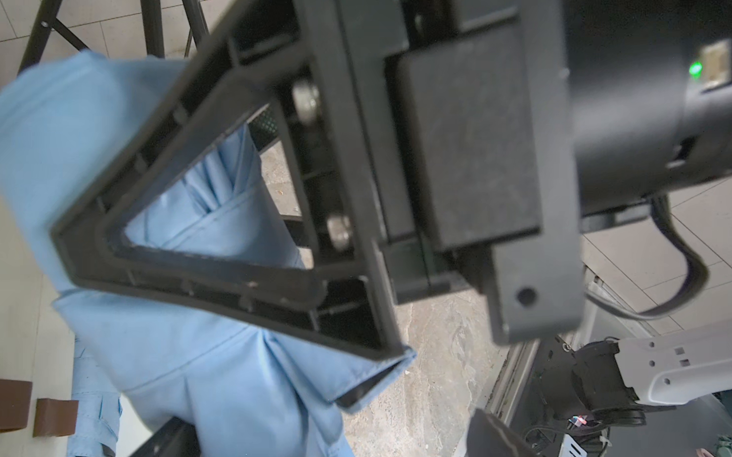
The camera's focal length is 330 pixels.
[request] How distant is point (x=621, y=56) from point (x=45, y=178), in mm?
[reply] Approximately 135mm
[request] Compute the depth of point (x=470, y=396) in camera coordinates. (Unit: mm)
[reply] Approximately 473mm
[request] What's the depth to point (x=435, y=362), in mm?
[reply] Approximately 475mm
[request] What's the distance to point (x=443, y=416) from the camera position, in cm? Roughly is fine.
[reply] Approximately 44cm
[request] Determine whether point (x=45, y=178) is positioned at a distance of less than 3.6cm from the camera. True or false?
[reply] False
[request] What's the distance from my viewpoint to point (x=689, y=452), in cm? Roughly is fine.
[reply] Approximately 60cm
